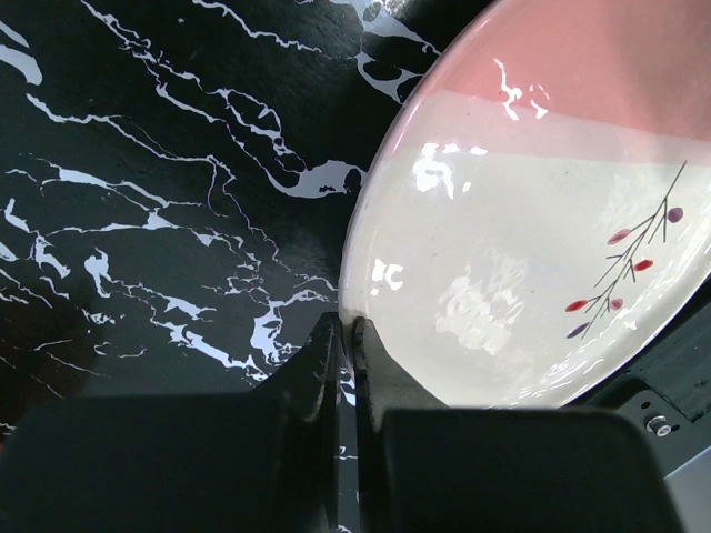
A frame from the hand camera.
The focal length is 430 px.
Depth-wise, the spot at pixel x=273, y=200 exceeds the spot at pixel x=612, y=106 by 3.9 centimetres.
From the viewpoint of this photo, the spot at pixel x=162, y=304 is 19.6 centimetres away.
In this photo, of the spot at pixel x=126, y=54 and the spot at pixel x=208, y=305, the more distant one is the spot at pixel x=208, y=305.
